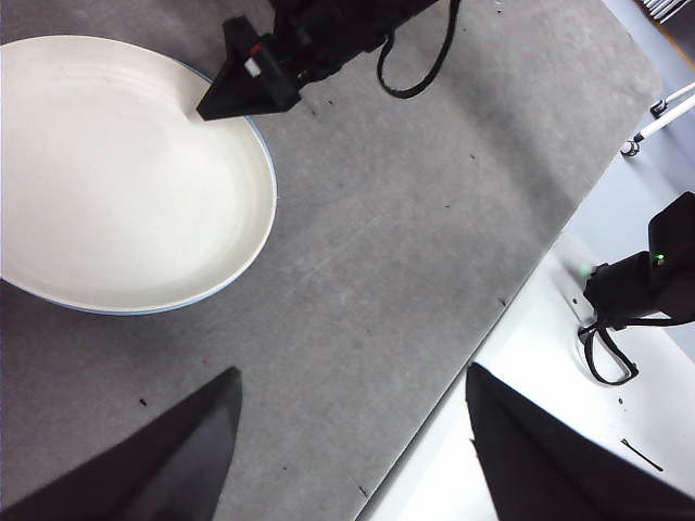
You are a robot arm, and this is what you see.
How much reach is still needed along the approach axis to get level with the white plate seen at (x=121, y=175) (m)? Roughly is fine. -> 0.22m.
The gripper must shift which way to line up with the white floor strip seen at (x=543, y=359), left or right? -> Right.
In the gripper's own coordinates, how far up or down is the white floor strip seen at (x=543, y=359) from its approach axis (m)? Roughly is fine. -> Down by 0.18m.
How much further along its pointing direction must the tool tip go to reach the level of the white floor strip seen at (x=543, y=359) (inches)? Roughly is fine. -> 12in.
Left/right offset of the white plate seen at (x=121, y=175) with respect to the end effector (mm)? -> Left by 153mm.
